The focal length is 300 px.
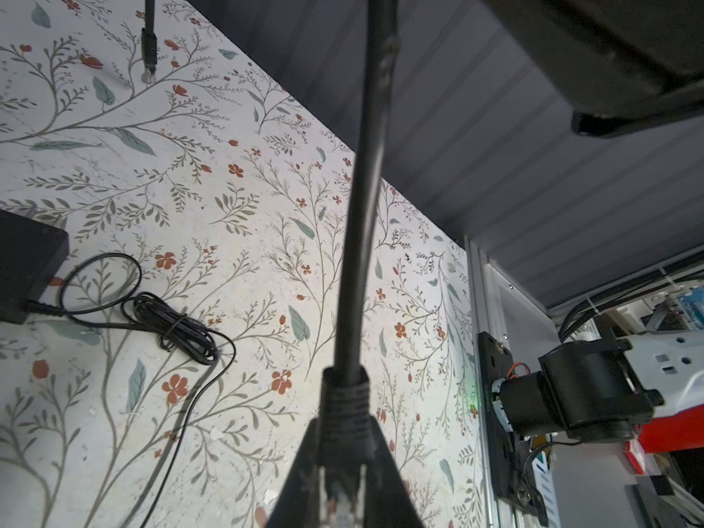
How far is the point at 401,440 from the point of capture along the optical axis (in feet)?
0.925

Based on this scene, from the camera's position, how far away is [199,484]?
17.6 cm

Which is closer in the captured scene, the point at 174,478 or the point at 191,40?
the point at 174,478

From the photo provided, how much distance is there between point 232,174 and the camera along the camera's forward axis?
308 millimetres

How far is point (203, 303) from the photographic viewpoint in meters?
0.228

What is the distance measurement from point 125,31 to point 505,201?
58.4cm

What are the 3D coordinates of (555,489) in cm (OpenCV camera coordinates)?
(26.0, 27.0, 38.9)

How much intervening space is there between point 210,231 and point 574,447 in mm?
589

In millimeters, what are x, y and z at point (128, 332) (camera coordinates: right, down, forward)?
(-146, 42, 189)

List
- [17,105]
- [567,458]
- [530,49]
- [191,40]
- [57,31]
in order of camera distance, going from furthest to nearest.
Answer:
1. [567,458]
2. [191,40]
3. [57,31]
4. [17,105]
5. [530,49]

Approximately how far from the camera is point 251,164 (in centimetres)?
33.2

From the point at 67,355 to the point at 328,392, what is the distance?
18.4 cm

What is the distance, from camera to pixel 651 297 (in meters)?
0.574

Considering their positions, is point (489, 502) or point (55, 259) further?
point (489, 502)

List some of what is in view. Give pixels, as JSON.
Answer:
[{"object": "plug", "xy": [344, 397]}, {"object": "coiled cord", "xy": [180, 329]}]

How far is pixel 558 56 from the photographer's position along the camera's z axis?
73mm

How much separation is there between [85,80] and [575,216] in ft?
2.277

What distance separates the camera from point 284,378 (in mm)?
239
